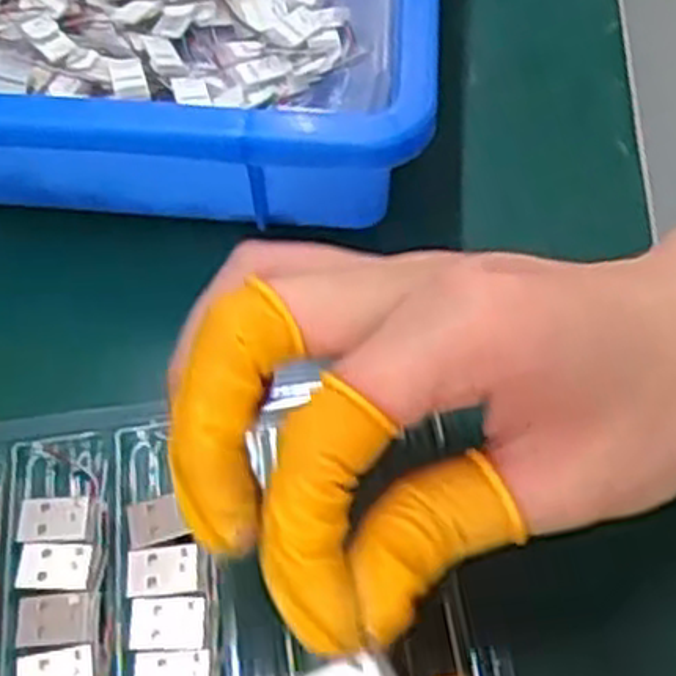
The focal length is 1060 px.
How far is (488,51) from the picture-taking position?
369mm

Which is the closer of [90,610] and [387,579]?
[387,579]

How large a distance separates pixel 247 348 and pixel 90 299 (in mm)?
154

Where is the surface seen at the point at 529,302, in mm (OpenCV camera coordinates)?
(37, -7, 211)

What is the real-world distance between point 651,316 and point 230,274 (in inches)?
3.55

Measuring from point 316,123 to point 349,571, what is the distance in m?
0.12

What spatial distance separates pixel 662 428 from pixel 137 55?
8.54 inches

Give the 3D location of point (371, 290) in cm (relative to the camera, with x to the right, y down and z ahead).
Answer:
(0.7, -1.0, 22.7)

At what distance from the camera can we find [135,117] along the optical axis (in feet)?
0.91

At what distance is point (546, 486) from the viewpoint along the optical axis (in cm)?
22.4

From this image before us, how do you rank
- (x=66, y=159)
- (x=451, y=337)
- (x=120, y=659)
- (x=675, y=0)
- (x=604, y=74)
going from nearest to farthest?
(x=451, y=337) < (x=120, y=659) < (x=66, y=159) < (x=604, y=74) < (x=675, y=0)

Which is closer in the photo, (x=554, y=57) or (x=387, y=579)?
(x=387, y=579)

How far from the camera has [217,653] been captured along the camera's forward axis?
0.881 ft

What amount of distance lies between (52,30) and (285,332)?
0.617 feet

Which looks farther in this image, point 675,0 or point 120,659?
point 675,0

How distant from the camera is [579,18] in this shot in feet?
1.25

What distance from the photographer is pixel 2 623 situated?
272 millimetres

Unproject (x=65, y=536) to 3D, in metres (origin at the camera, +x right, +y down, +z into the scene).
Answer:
(-0.070, 0.050, 0.281)

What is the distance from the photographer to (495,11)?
1.240 feet

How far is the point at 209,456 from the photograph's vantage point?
0.21m

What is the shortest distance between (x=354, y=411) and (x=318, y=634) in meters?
0.04

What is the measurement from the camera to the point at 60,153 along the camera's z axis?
0.29 metres

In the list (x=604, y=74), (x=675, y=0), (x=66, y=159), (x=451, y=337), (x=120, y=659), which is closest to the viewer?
(x=451, y=337)
